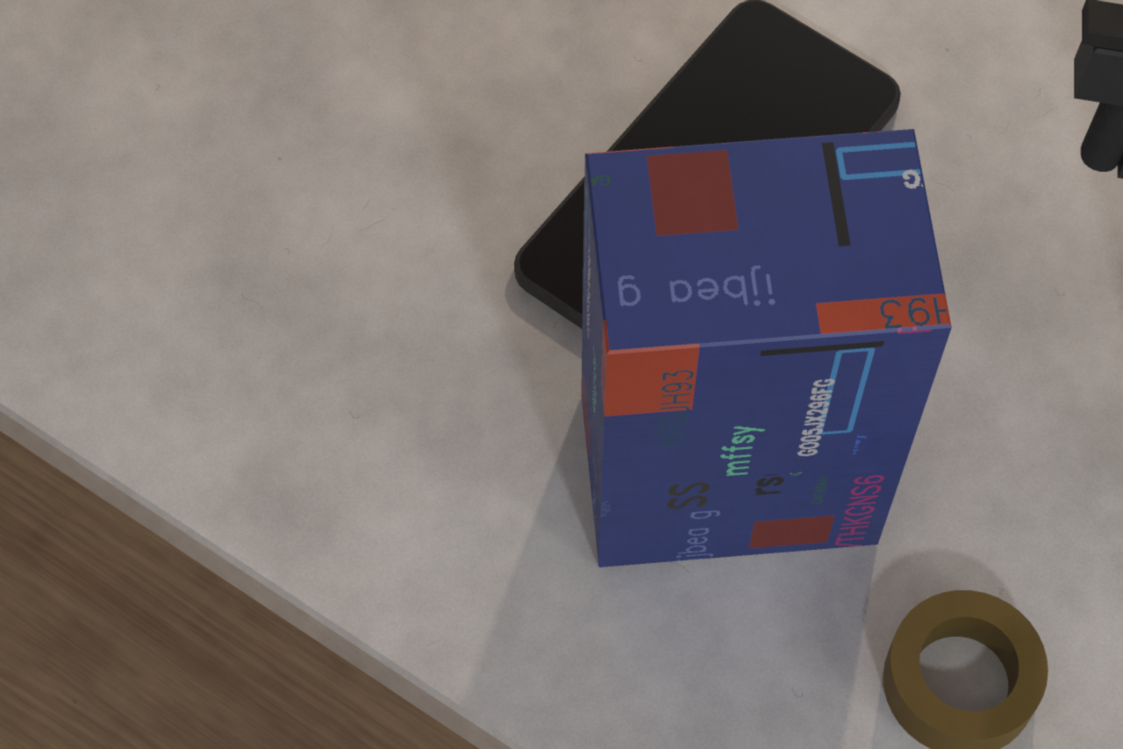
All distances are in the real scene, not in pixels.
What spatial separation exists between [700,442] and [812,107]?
0.205 m

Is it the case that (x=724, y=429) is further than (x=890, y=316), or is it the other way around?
(x=724, y=429)

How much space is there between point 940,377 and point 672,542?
121 millimetres

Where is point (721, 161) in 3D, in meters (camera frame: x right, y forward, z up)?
(0.046, 0.624, 0.061)

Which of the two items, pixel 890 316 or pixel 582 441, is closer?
pixel 890 316

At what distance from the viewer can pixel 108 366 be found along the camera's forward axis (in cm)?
77.4

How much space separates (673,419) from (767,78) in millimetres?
223

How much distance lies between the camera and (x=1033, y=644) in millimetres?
707

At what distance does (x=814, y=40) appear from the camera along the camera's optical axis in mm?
826

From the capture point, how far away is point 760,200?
61.8 centimetres

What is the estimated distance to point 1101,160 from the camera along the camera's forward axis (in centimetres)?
67.9

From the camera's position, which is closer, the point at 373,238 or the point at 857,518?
the point at 857,518

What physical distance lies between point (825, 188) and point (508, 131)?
223mm

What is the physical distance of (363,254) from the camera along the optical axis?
31.27 inches

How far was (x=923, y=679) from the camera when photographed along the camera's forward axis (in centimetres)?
70.2

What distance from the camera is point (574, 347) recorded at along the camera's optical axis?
777 mm

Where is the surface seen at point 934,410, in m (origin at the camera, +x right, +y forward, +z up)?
(0.131, 0.766, -0.013)

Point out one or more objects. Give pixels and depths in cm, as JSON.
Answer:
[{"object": "box", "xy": [754, 342], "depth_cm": 59.9}]
